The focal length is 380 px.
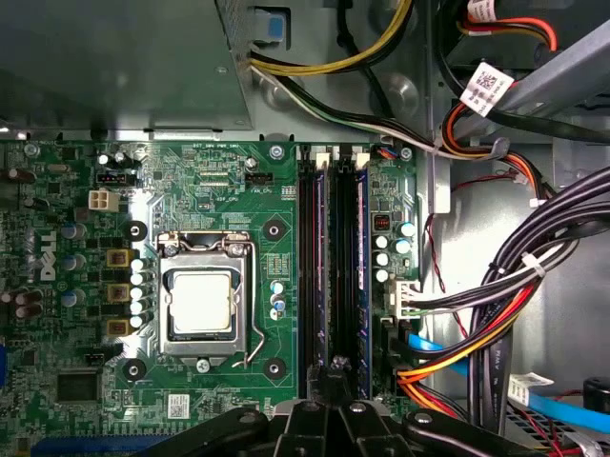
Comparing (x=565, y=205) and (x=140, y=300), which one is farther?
(x=140, y=300)

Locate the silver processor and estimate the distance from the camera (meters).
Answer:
(202,303), 0.200 meters

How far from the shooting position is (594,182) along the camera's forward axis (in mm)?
152

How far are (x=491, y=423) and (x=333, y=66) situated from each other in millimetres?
173

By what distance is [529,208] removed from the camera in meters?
0.235

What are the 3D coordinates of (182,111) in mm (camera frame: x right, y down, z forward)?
(-61, -62, 190)

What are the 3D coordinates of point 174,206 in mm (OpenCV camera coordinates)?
(-71, -15, 207)

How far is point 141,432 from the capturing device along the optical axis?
0.659 ft

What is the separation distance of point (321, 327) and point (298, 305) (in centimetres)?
1.7

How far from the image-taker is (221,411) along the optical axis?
0.663 feet

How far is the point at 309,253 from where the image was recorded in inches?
8.13

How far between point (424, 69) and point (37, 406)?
0.947ft

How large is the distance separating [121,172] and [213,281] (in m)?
0.078

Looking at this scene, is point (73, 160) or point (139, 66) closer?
point (139, 66)

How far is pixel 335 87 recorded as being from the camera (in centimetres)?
22.4

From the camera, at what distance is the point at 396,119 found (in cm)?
22.4

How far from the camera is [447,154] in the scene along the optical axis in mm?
201

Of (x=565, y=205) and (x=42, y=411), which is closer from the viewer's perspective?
(x=565, y=205)
